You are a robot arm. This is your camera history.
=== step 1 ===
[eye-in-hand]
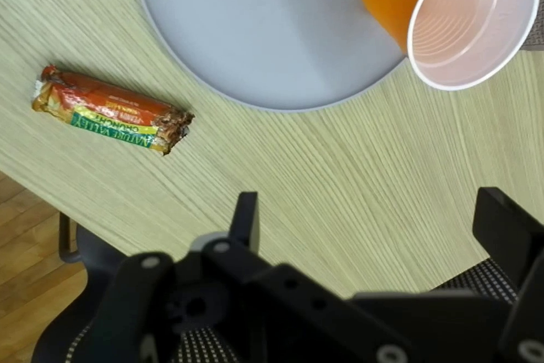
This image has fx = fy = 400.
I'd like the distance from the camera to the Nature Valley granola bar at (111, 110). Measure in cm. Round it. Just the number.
33
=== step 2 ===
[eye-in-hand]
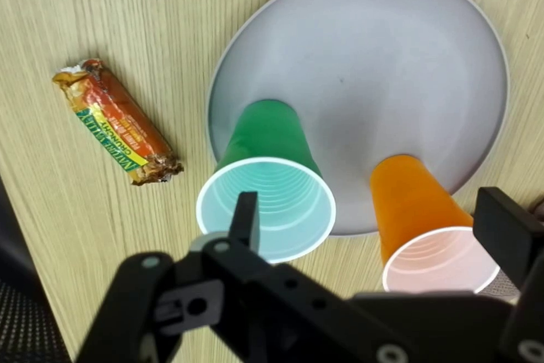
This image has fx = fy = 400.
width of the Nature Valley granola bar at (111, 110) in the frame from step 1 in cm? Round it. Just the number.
4
